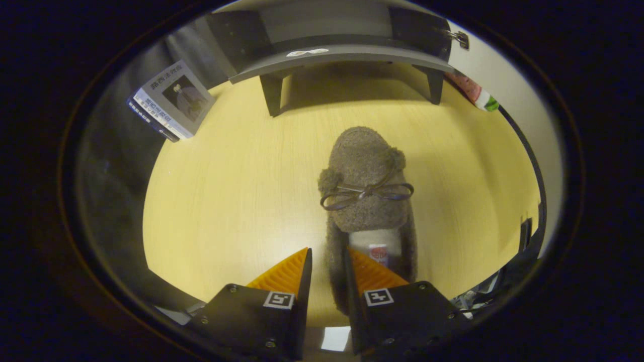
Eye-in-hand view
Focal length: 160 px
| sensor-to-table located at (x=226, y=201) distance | 21.3 centimetres |
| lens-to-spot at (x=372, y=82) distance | 28.2 centimetres |
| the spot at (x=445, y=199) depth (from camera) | 18.3 centimetres |
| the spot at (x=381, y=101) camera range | 25.6 centimetres |
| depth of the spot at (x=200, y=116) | 29.9 centimetres |
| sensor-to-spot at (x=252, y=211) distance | 20.4 centimetres |
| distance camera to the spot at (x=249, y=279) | 17.0 centimetres |
